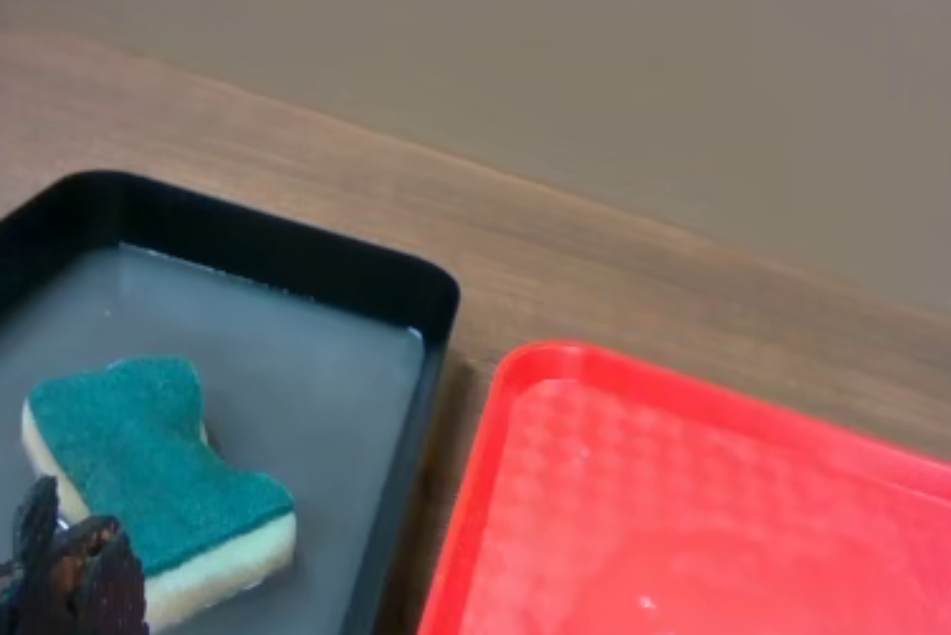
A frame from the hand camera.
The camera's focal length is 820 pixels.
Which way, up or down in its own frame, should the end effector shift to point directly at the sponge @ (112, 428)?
Down
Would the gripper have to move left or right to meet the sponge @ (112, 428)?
Left
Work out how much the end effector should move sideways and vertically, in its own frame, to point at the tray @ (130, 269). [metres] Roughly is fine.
Left: 0.20 m; down: 0.09 m
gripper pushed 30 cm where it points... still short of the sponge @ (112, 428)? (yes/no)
No
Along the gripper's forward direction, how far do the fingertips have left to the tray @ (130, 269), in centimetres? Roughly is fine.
27 cm
